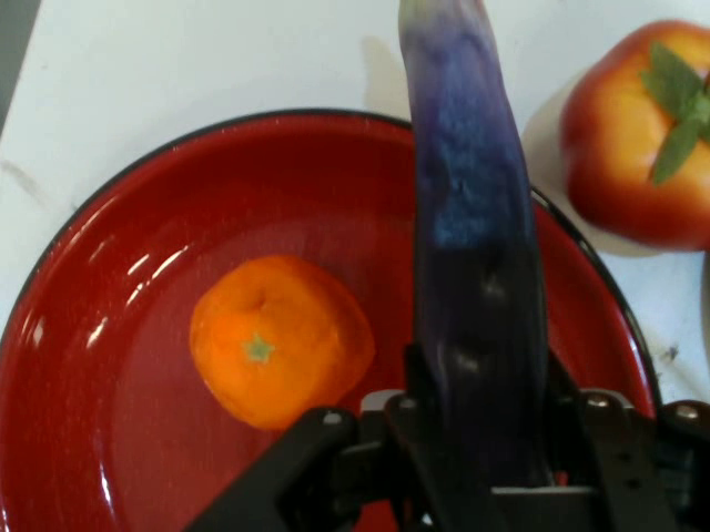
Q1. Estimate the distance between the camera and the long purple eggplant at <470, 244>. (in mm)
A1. 159

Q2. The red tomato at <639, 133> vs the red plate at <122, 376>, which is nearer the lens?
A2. red tomato

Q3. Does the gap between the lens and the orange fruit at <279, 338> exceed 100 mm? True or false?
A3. true

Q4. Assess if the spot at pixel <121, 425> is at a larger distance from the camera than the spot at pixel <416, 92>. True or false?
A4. true

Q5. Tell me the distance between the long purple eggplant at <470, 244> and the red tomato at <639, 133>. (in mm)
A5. 87

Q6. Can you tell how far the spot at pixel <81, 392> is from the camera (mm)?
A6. 282

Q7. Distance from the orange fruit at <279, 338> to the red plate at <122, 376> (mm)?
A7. 92

